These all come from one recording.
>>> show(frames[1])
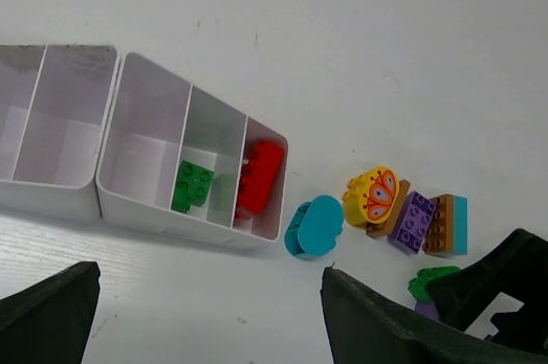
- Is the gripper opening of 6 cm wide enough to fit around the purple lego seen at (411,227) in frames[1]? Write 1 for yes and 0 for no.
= 1
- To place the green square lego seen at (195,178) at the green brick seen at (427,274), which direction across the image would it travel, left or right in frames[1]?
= right
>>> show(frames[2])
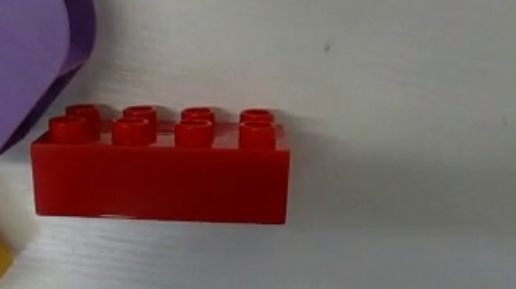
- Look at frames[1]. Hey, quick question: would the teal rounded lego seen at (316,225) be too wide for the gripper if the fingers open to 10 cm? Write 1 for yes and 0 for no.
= 0
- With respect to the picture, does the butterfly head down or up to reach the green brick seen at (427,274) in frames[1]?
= down
